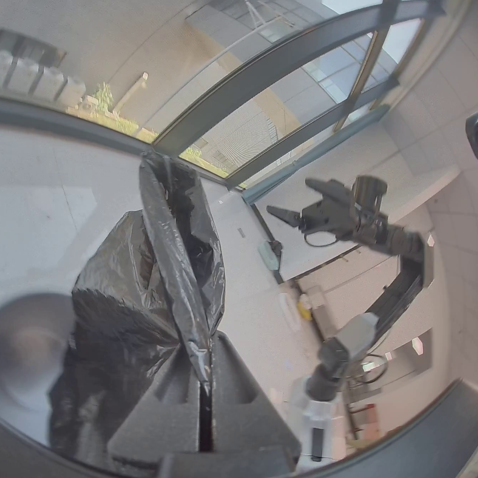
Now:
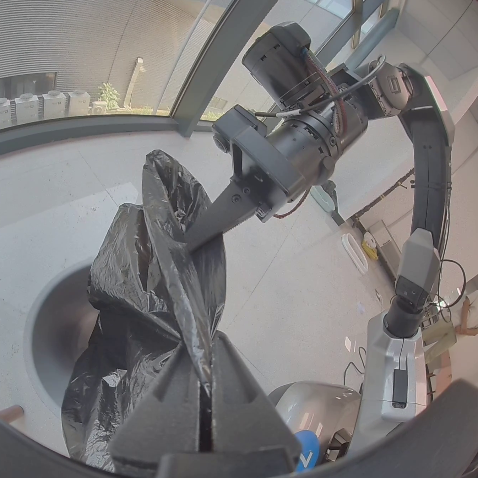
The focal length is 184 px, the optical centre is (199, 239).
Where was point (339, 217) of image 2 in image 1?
[280, 277]
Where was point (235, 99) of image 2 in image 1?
[216, 143]
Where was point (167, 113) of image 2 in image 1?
[151, 137]
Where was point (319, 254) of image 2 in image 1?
[255, 308]
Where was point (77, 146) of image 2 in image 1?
[53, 143]
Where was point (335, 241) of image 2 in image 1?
[272, 298]
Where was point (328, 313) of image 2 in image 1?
[255, 366]
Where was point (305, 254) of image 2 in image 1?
[242, 307]
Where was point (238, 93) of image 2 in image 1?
[220, 139]
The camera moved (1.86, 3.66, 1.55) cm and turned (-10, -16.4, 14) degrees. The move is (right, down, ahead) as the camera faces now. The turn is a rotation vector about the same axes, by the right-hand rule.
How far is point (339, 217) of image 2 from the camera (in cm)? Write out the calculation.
Match in image 1: (280, 277)
Lens distortion: too large to triangulate
Depth by eye ~ 181.2 cm
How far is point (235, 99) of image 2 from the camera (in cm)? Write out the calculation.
Match in image 1: (216, 143)
Lens distortion: too large to triangulate
Depth by eye ~ 131.7 cm
